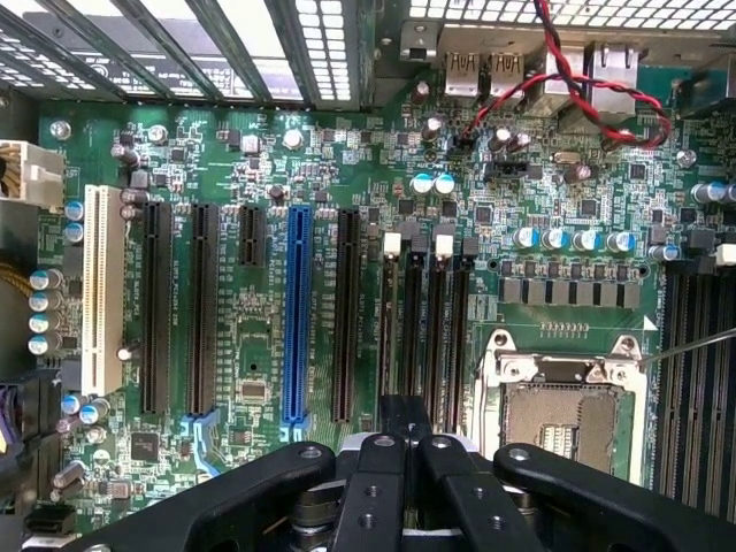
### Would you say pixel (x=438, y=362) lies more than 30 centimetres from where the camera is? Reply YES or NO.
NO

### In this picture, how far from the camera is pixel (x=375, y=508)? No need to be exact. Write numbers in words.
eight centimetres

### How far is pixel (x=438, y=362) away from pixel (x=668, y=113)? No need to be exact. Write numbers in words.
fifteen centimetres

### Order pixel (x=122, y=69) and pixel (x=668, y=113) by distance to the camera: which is closest?
pixel (x=122, y=69)

